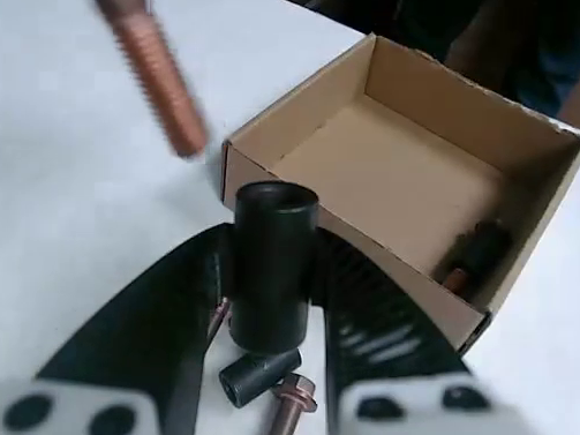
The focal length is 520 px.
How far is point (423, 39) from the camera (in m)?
1.01
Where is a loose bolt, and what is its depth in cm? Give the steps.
Location: (290, 410)
Endpoints: (278, 406), (312, 411)
Size in pixels = √((312 − 278)² + (411 − 406)²) = 34 px
Real size ≈ 1.5 cm
Distance = focal length × real size ÷ size in pixels = 520 × 1.5 ÷ 34 = 22.9 cm
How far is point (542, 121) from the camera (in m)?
0.32
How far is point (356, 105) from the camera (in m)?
0.38
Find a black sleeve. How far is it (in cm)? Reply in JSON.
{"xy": [270, 261], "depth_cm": 12.8}
